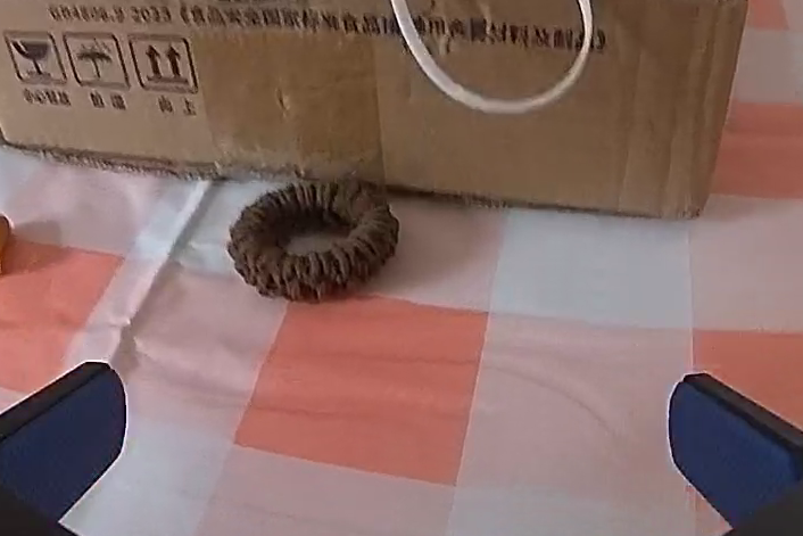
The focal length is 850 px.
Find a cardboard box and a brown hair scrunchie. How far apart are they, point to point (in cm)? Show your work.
Cardboard box: pixel (102, 49), depth ≈ 25.0 cm
Brown hair scrunchie: pixel (349, 207), depth ≈ 25.0 cm
Difference in the image plane ≈ 9.1 cm
Depth difference = 25.0 - 25.0 = 0.0 cm
Total distance = √(difference in the image plane² + depth difference²) = √(9.1² + 0.0²) = 9.1 cm
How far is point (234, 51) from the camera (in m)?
0.24
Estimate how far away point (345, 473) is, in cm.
19.4
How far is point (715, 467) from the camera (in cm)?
11.8
